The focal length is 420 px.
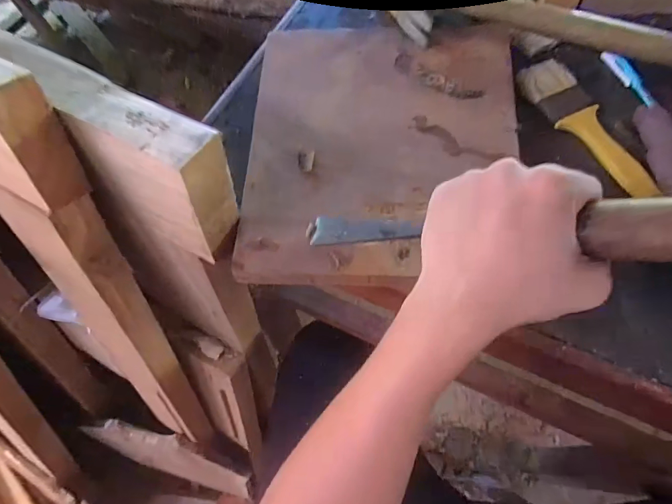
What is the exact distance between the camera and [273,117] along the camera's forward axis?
0.361 meters

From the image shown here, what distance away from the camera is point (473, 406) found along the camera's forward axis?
92.6 cm

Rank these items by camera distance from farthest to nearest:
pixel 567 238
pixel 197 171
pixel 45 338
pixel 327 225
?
pixel 45 338
pixel 327 225
pixel 197 171
pixel 567 238

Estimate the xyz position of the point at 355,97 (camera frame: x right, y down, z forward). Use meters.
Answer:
(0.018, -0.137, 0.367)

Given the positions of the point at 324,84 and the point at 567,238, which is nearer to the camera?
the point at 567,238

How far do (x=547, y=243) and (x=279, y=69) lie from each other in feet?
0.947

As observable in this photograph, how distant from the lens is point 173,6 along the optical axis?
1.033m

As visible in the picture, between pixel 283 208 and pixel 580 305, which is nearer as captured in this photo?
pixel 580 305

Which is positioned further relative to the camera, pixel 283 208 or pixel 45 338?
pixel 45 338

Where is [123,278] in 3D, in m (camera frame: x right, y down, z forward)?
(-0.194, 0.024, 0.384)

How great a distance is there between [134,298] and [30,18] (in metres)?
1.597

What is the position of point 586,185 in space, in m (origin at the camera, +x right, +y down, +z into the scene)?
(0.129, -0.034, 0.211)

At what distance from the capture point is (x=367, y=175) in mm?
334

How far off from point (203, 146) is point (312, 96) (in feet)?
0.494

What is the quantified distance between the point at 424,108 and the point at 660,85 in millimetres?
222

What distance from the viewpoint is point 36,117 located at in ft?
0.846

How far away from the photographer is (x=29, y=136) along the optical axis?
0.260 meters

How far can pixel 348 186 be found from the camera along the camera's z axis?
33.0cm

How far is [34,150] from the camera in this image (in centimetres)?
26.6

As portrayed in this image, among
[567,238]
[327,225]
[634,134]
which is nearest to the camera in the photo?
[567,238]

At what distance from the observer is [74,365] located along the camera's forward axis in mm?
662

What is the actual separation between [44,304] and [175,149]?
388mm

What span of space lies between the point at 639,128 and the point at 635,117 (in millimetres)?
13
